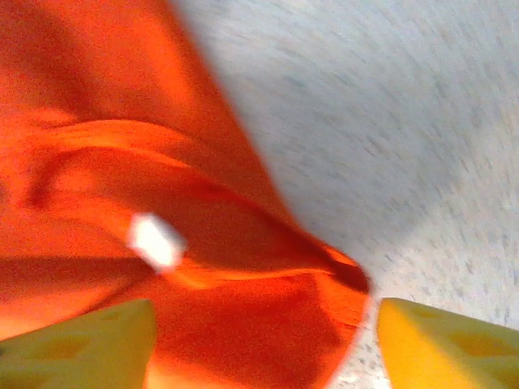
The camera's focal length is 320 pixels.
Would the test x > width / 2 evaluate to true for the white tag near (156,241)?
no
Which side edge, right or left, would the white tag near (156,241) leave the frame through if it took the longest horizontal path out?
right
